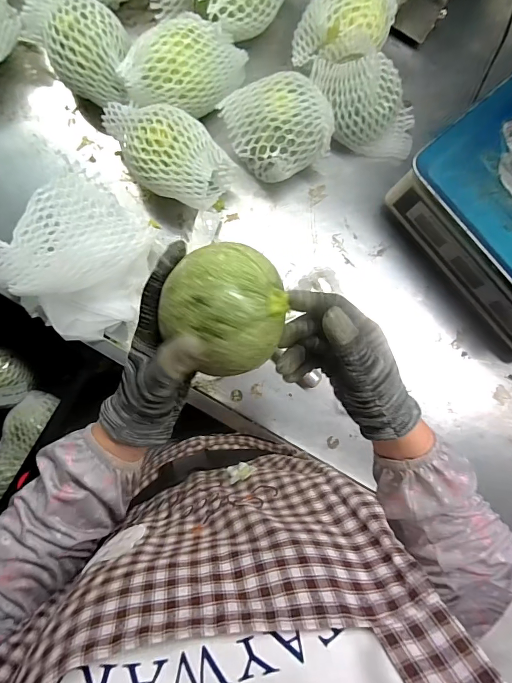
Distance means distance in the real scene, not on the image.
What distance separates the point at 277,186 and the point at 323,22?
20.2cm

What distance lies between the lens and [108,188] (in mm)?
545

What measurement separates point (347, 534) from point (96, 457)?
0.187 m

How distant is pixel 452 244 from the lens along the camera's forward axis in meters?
0.507

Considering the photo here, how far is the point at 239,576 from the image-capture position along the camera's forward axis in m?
0.209

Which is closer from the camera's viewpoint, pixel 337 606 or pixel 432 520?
pixel 337 606

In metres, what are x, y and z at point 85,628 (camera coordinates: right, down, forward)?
(-0.082, 0.138, 0.185)

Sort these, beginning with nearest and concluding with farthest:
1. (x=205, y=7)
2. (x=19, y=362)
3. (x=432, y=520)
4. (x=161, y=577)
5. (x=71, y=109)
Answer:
(x=161, y=577), (x=432, y=520), (x=205, y=7), (x=71, y=109), (x=19, y=362)

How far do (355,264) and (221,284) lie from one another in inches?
14.36

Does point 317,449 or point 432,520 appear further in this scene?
point 317,449

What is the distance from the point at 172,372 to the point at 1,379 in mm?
537

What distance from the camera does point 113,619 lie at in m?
0.188

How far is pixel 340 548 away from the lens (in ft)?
0.721

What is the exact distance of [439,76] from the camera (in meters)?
0.592

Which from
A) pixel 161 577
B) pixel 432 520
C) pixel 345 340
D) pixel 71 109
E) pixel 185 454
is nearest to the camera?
pixel 161 577

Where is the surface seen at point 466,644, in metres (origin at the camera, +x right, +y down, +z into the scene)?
(0.093, 0.133, 0.169)

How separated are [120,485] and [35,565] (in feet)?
0.263

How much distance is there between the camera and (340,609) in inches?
7.35

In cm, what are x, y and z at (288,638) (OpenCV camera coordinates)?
(1.5, 14.1, 18.3)

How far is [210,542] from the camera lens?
9.55 inches

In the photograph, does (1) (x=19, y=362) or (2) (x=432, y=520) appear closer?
(2) (x=432, y=520)

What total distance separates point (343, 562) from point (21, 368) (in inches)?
25.14

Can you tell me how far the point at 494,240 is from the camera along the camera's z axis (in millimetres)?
470
